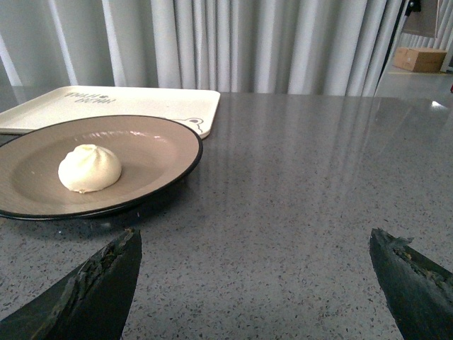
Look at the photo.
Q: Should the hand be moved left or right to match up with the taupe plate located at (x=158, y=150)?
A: Left.
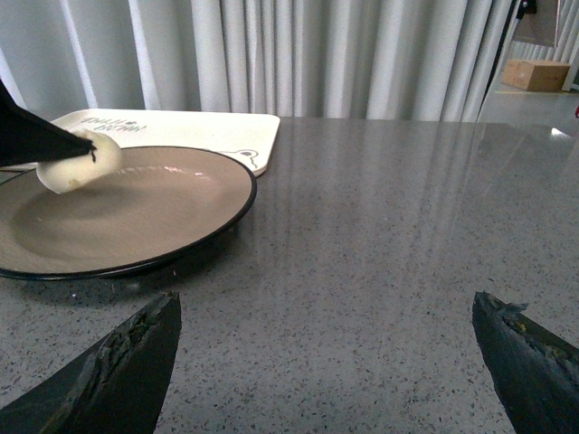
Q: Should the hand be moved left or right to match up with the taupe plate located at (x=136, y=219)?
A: Left.
